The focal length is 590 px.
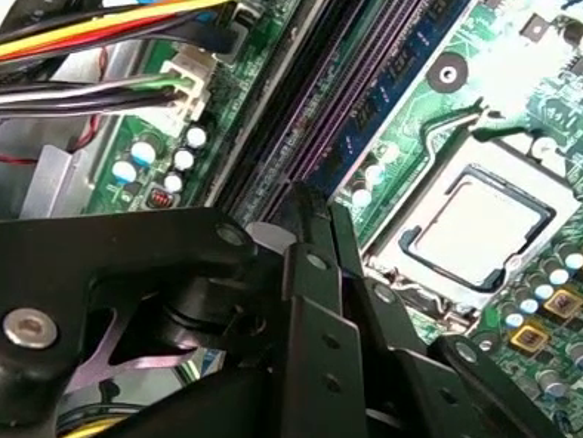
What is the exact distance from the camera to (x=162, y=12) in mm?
131

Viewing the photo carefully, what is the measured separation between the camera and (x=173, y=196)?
19.4cm

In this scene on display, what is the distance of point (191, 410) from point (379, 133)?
0.12 m

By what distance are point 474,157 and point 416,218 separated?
26 millimetres

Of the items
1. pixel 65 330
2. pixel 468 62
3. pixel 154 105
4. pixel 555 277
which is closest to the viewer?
pixel 65 330

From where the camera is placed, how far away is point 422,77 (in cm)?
17.9

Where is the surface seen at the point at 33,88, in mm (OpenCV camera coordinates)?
(-59, -30, 134)

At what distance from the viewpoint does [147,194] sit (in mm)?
195

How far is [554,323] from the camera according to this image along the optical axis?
22.0cm

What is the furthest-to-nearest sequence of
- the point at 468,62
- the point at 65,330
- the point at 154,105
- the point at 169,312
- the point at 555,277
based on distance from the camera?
the point at 555,277, the point at 468,62, the point at 154,105, the point at 169,312, the point at 65,330

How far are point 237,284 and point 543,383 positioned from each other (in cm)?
16.8

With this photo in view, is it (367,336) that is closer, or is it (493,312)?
(367,336)

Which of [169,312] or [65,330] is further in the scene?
[169,312]

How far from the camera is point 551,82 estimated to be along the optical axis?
0.586 ft

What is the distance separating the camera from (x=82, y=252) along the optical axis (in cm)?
9.1

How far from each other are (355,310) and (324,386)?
0.143ft

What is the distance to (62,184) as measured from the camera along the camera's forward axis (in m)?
0.21

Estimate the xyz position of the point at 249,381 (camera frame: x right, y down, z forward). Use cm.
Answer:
(-0.6, 2.5, 8.8)

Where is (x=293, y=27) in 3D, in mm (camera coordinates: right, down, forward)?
(0, -53, 167)

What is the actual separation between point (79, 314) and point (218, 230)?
0.04 m

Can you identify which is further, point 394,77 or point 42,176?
point 42,176

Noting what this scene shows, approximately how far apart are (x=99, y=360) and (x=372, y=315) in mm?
55

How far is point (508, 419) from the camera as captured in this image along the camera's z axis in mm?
109
